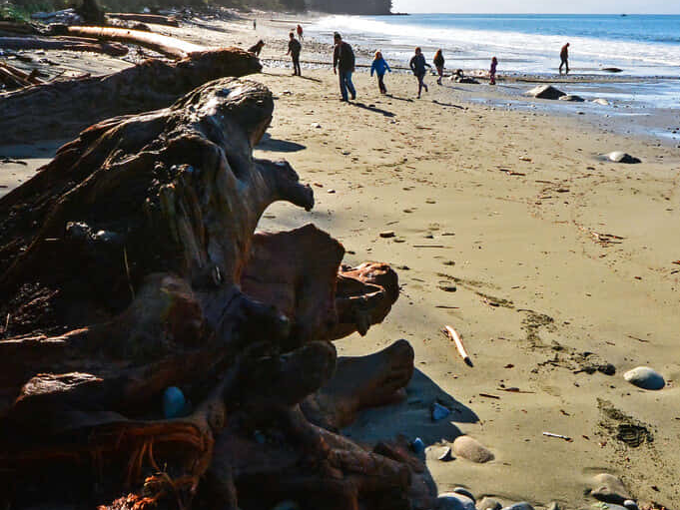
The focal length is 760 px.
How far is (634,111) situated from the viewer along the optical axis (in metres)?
22.8

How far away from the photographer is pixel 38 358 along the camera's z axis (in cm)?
285

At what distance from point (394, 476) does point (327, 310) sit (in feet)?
2.79

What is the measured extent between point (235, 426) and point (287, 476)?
0.96ft

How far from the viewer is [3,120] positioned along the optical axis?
34.2 ft

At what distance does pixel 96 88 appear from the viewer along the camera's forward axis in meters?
11.2

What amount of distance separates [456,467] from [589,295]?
318 centimetres

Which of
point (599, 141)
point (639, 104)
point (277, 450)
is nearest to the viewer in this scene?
point (277, 450)

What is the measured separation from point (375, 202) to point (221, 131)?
594 cm

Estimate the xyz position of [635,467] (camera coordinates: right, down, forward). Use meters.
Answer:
(1.65, 1.19, 4.03)

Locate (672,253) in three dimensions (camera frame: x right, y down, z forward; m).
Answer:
(3.74, -0.02, 7.98)

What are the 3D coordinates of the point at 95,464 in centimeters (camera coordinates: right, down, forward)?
(-75, 68, 276)

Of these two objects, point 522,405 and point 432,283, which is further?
point 432,283

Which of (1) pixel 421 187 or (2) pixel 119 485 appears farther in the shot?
(1) pixel 421 187

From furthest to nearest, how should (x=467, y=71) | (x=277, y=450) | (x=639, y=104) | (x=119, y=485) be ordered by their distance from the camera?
(x=467, y=71) → (x=639, y=104) → (x=277, y=450) → (x=119, y=485)

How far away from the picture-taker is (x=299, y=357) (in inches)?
125

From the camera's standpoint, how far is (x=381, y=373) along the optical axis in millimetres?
4367

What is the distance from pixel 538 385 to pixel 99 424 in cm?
302

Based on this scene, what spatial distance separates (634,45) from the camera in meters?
65.2

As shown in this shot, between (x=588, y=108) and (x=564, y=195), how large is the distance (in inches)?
560

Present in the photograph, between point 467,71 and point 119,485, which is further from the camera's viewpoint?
point 467,71

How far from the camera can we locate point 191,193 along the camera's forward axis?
10.7 ft

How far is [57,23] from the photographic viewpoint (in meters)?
24.6
